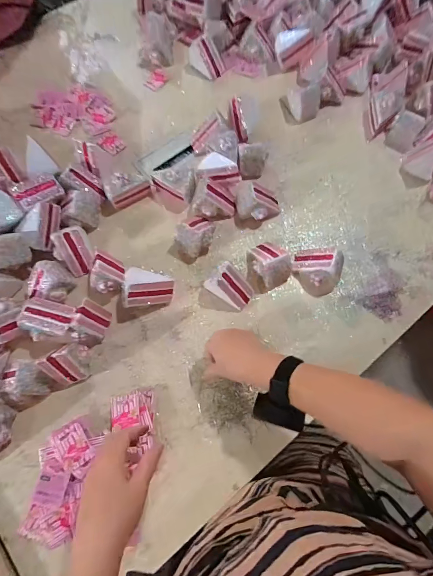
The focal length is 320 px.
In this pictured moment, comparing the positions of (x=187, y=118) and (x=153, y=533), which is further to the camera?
(x=187, y=118)

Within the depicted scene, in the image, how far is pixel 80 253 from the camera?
0.600m

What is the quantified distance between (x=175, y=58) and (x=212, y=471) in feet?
3.054

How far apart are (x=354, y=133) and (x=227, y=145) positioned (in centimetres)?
31.2

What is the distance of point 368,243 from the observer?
648 mm

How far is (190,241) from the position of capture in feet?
1.956

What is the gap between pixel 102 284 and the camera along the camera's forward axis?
56.7 cm

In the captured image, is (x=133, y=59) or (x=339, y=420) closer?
(x=339, y=420)

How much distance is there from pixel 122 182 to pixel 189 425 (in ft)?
1.524

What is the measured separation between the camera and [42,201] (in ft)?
1.937

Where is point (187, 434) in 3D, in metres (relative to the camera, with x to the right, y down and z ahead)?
(-0.048, 0.244, 0.533)

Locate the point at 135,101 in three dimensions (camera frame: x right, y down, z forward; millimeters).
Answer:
(-194, -445, 765)

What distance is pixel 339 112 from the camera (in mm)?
771

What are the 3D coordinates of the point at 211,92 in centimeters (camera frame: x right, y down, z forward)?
(-1.2, -47.7, 78.1)

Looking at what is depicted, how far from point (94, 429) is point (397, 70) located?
3.191ft

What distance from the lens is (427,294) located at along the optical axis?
618 mm

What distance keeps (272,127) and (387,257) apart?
0.408 metres

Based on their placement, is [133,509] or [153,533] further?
[153,533]

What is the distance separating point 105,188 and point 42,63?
46.3 centimetres

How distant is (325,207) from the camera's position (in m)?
0.671

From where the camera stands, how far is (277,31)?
79.1 cm

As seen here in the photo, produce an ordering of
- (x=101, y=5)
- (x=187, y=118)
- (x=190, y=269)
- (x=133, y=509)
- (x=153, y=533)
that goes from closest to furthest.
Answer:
(x=133, y=509)
(x=153, y=533)
(x=190, y=269)
(x=187, y=118)
(x=101, y=5)

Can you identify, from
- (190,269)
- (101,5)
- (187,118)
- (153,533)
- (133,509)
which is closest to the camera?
(133,509)
